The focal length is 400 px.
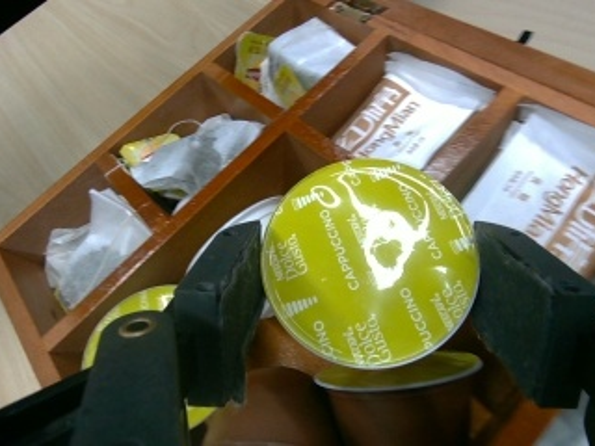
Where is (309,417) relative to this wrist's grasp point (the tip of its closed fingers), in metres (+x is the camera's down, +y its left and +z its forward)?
(0.049, 0.014, 0.007)

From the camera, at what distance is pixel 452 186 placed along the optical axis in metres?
0.137

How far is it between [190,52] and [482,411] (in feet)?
0.915

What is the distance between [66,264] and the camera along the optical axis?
18.7cm

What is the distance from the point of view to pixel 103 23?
340 millimetres

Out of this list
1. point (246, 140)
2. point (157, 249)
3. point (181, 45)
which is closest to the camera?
point (157, 249)

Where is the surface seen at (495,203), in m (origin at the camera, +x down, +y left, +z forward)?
(-0.007, -0.067, 0.132)

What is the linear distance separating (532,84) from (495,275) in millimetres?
93

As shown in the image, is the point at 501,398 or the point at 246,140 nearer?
the point at 501,398

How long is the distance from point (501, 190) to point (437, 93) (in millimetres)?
54

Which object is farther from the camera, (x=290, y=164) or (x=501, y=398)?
(x=290, y=164)

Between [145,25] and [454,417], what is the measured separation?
0.339 m

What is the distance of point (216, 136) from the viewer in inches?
7.08

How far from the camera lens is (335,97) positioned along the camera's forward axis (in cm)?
16.8

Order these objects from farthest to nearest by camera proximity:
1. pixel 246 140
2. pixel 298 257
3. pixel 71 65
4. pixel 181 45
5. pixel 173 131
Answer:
1. pixel 71 65
2. pixel 181 45
3. pixel 173 131
4. pixel 246 140
5. pixel 298 257

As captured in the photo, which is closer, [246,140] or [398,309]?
[398,309]

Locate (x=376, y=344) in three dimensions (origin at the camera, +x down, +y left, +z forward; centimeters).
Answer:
(2.5, -1.6, 8.1)

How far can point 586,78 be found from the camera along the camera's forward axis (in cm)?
13.6

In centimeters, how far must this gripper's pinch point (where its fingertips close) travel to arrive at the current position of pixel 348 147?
7.2

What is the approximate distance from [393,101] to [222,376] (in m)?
0.138

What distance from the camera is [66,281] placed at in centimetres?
18.2

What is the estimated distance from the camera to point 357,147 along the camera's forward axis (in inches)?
6.63

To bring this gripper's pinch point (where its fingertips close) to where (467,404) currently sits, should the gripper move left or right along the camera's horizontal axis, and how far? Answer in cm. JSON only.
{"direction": "right", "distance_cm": 3.1}

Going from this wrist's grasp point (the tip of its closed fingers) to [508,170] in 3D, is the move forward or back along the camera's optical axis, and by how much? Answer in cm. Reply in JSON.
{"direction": "forward", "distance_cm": 2.4}

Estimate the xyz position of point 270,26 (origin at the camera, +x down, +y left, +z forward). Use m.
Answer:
(-0.098, 0.013, 0.202)

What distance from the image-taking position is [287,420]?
0.117 metres

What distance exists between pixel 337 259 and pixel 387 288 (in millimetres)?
12
